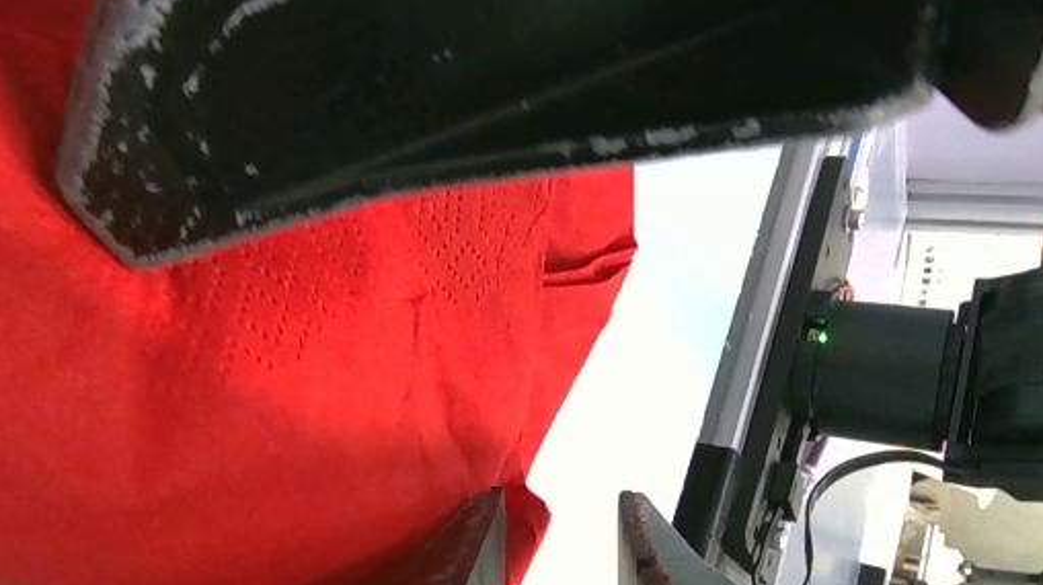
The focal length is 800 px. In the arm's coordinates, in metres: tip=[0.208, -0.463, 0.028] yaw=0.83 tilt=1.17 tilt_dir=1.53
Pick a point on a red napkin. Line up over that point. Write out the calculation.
Red napkin: at (216, 450)
Where the gripper would land: (471, 494)
Gap right in the picture ≈ -0.056 m
Gap up in the picture ≈ 0.024 m
Picture right, in the arm's axes = (cos(yaw), sin(yaw)) = (cos(0.83), sin(0.83)) = (0.675, 0.738)
Picture up, in the arm's axes = (-sin(yaw), cos(yaw)) = (-0.738, 0.675)
Move = gap right × picture right + gap up × picture up = -0.056 × (0.675, 0.738) + 0.024 × (-0.738, 0.675) = (-0.056, -0.025) m
New position = tip + move = (0.208, -0.463) + (-0.056, -0.025) = (0.152, -0.488) m
Distance to move = √((-0.056)² + (-0.025)²) = 0.061 m
Lined up already (within 0.02 m)? 0.061 ≥ 0.02, so no
